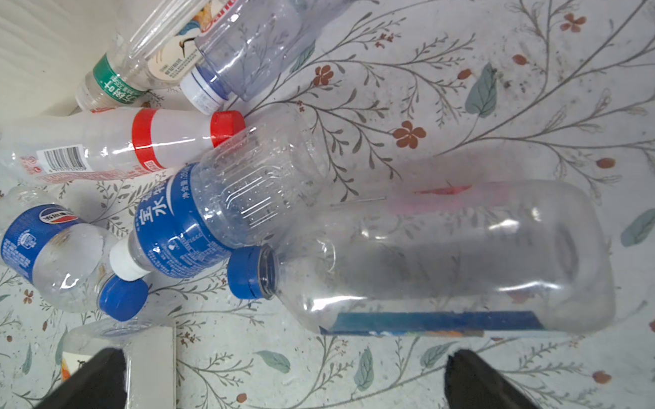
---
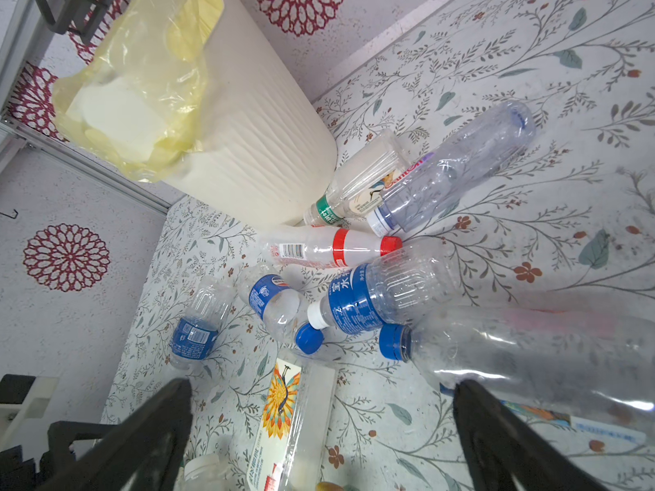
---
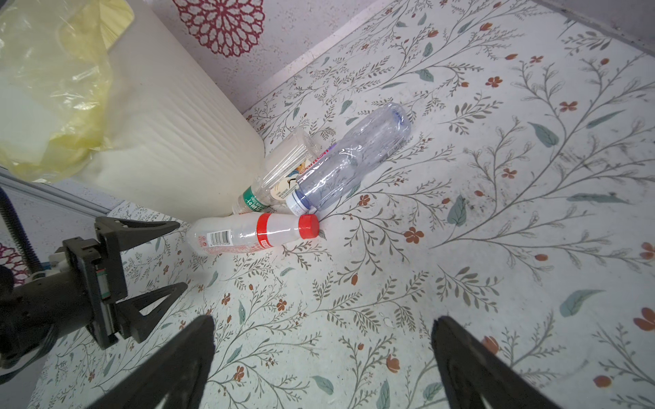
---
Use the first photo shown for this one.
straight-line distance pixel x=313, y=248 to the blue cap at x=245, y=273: 4.9 cm
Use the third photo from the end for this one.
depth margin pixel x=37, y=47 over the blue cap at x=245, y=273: 4.6 cm
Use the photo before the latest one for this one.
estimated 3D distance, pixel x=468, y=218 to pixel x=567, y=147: 10.7 cm
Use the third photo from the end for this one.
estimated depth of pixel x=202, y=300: 25.2 cm
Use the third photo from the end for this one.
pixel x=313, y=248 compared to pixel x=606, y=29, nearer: pixel x=313, y=248
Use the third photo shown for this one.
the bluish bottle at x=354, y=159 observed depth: 28.3 cm
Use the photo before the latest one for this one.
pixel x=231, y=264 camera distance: 54.1 cm
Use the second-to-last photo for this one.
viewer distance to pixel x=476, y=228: 28.8 cm
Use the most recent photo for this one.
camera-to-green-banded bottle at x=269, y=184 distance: 32.6 cm
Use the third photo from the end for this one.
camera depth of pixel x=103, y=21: 28.7 cm
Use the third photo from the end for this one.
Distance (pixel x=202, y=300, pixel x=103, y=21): 26.4 cm
